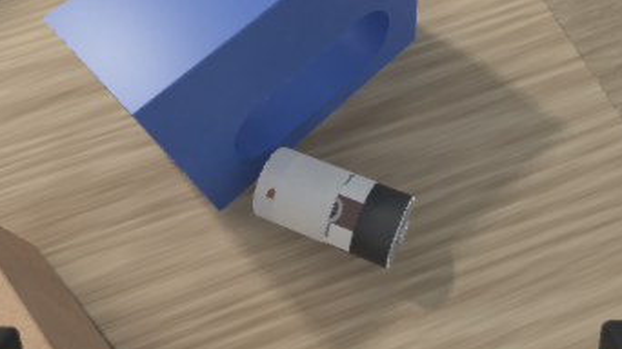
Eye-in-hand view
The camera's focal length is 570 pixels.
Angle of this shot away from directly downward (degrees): 23
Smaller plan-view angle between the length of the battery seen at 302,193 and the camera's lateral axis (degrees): 25
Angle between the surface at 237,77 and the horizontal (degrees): 90
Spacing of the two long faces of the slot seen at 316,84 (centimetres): 3.1
